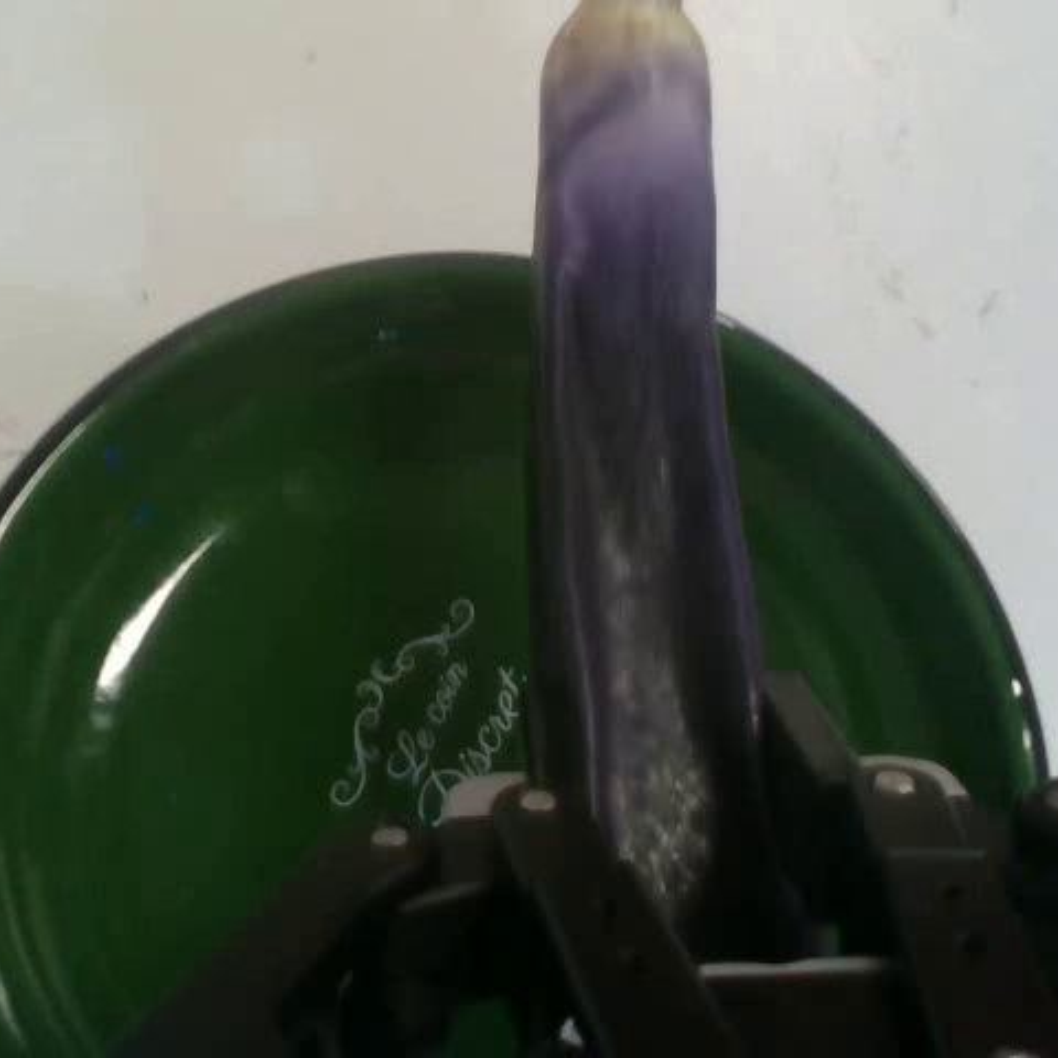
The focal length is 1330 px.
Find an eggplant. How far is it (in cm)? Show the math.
Position in the image: (646, 638)
Edges: (531, 494), (733, 473)
Size in pixels = sqrt((733 - 531)^2 + (494 - 473)^2) = 203 px
Physical size ≈ 2.9 cm
Distance = focal length * physical size / size in pixels = 1330 * 2.9 / 203 = 19.0 cm
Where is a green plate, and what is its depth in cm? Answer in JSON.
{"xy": [230, 622], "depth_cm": 29.7}
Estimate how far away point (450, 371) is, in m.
0.311
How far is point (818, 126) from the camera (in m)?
0.361
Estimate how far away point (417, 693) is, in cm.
29.5
